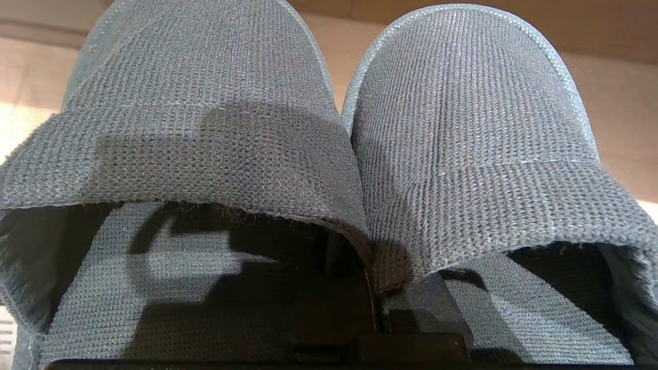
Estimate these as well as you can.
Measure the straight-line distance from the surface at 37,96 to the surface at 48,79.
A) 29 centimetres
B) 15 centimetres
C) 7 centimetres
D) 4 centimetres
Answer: D
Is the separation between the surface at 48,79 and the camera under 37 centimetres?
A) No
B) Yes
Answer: A
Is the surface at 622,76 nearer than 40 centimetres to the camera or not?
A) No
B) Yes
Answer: A
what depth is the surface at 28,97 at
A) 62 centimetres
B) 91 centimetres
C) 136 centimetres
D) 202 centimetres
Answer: A
